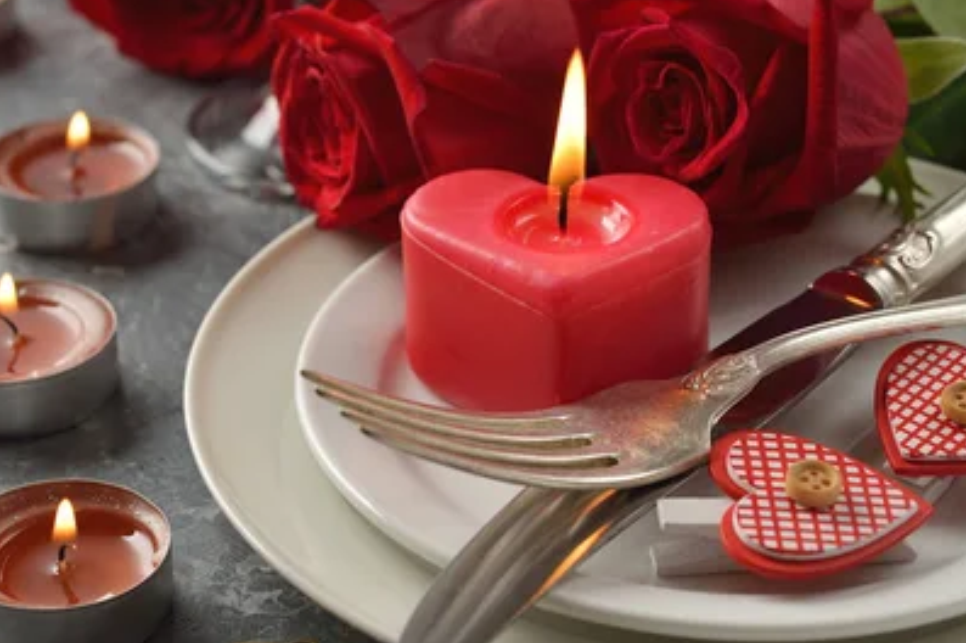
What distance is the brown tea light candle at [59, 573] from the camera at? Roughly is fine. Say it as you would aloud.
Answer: Five hundred one millimetres
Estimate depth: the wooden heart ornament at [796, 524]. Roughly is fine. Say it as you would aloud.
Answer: Four hundred seventy-six millimetres
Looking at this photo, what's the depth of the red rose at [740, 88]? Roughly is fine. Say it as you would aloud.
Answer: Five hundred forty-seven millimetres
